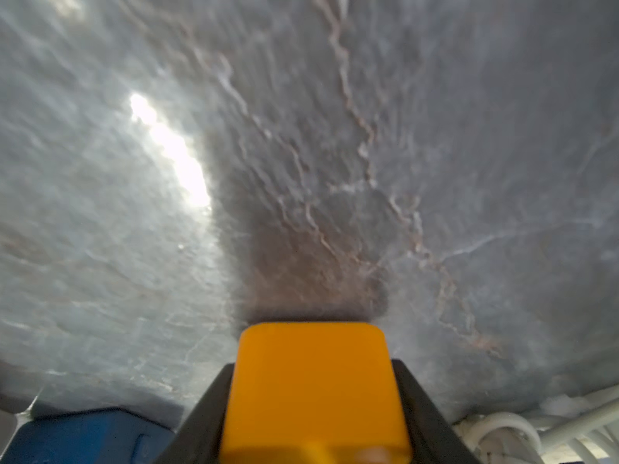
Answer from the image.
the camera and the surface at (55, 425) less than 80 mm apart? True or false?
Answer:
false
distance camera the orange strip at pixel (312, 410)
(Unit: mm)
Answer:
roughly 67 mm
Relative to the camera, is the surface at (358, 311) farther off than the surface at (470, 435)? True or false?
Answer:
false
